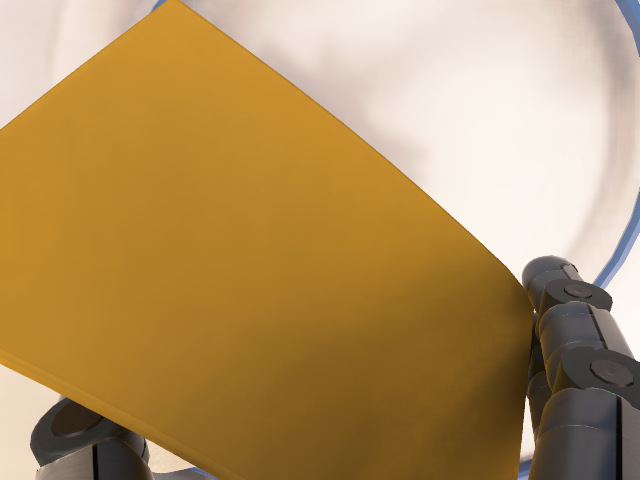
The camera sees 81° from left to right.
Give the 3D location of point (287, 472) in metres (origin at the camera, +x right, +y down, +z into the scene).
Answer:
(-0.006, 0.040, 0.064)

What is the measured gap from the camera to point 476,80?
16.7 cm

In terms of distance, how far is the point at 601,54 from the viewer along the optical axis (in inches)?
6.36

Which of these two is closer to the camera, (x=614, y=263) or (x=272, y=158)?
(x=272, y=158)

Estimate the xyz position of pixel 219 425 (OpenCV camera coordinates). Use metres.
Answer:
(-0.017, 0.031, 0.062)

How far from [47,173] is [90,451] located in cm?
4.9

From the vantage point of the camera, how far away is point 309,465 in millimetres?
66

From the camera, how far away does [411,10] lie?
0.16 m

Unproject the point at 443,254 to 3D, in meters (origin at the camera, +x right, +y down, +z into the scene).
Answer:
(0.032, 0.004, 0.097)

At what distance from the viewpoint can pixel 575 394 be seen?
6.1cm

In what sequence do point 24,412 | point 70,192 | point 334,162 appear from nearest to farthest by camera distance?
point 70,192 < point 334,162 < point 24,412

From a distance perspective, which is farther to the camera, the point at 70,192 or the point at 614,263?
the point at 614,263

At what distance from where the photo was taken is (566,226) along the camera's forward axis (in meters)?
0.19

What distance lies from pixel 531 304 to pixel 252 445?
0.09m

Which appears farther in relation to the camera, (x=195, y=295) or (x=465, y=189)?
(x=465, y=189)

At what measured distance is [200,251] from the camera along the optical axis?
70mm

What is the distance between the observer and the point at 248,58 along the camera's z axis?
0.294ft

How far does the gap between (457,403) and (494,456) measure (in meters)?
0.01

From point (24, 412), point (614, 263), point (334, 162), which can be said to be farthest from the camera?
point (24, 412)

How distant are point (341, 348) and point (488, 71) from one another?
0.491 ft

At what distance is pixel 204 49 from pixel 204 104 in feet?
0.05

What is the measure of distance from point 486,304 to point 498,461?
0.119ft

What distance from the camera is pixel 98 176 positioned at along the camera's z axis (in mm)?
68
